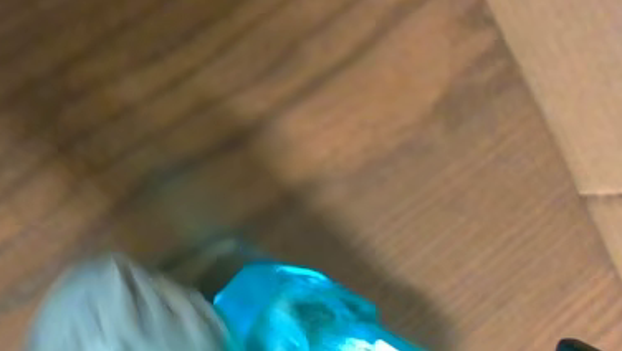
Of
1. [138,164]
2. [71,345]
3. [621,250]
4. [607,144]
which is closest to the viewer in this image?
[71,345]

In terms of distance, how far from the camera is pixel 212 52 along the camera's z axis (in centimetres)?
20.3

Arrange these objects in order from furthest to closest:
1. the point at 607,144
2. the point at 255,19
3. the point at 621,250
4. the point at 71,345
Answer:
the point at 621,250 > the point at 607,144 > the point at 255,19 > the point at 71,345

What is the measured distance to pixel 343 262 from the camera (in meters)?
0.215

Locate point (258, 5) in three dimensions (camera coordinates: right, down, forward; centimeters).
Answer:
(-2.1, -6.6, 21.2)

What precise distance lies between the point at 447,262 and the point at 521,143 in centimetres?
6.9

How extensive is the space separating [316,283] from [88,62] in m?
0.110

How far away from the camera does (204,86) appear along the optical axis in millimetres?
200

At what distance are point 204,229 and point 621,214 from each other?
0.186 m

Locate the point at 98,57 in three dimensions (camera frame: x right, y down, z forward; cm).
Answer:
(-7.5, -4.2, 18.6)

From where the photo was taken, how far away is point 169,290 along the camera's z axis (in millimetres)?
169

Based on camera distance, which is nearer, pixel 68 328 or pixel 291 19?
pixel 68 328

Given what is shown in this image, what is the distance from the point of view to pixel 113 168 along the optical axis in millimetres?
182

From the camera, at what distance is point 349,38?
0.226 meters

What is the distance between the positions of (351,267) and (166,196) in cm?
7.9

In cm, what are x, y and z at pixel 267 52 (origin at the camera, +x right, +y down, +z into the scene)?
(-1.7, -4.8, 21.1)

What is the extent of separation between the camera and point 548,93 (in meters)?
0.249

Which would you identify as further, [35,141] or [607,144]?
[607,144]

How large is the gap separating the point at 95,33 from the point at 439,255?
0.163 meters

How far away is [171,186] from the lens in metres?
0.190

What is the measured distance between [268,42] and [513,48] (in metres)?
0.115

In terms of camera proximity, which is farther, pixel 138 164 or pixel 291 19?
pixel 291 19

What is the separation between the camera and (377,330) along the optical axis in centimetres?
17.0
